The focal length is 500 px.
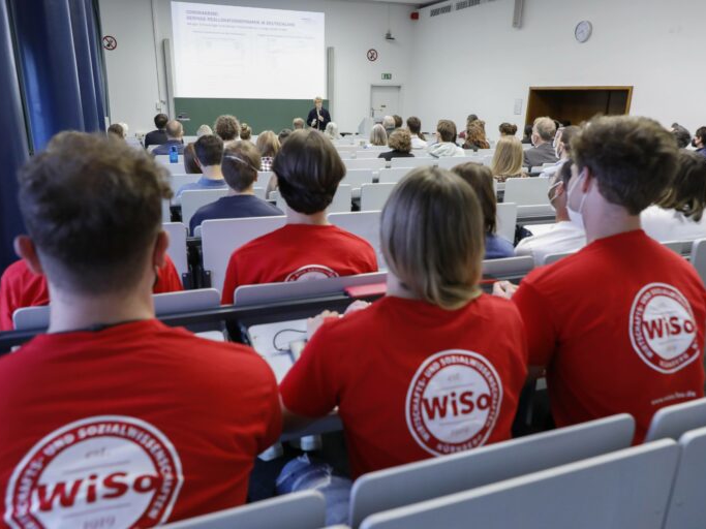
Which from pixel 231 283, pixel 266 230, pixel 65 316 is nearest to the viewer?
pixel 65 316

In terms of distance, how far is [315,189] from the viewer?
5.86 feet

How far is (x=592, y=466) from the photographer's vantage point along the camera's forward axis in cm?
89

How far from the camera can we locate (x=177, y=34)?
442 inches

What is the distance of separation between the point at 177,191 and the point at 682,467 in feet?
12.7

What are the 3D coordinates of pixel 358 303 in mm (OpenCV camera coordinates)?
(14, 108, 1397)

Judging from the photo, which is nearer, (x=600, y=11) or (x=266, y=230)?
(x=266, y=230)

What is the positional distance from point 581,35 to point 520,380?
33.1ft

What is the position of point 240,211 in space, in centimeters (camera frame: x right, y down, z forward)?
(-62, -29, 275)

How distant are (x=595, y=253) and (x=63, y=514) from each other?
1.22 meters

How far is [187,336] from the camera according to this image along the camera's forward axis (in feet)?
2.75

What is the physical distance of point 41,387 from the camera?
27.7 inches

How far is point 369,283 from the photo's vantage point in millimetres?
1658

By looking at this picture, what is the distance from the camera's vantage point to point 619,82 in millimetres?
8749

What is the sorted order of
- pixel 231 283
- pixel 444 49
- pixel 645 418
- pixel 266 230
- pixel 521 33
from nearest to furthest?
pixel 645 418, pixel 231 283, pixel 266 230, pixel 521 33, pixel 444 49

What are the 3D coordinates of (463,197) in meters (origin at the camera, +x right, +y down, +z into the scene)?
(0.23, -0.14, 1.03)

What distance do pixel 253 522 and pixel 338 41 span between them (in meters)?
13.8

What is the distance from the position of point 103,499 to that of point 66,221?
407 millimetres

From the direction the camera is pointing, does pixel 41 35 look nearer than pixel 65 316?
No

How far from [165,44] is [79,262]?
1224 cm

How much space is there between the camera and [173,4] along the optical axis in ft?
36.1

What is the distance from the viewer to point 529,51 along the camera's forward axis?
34.4 ft
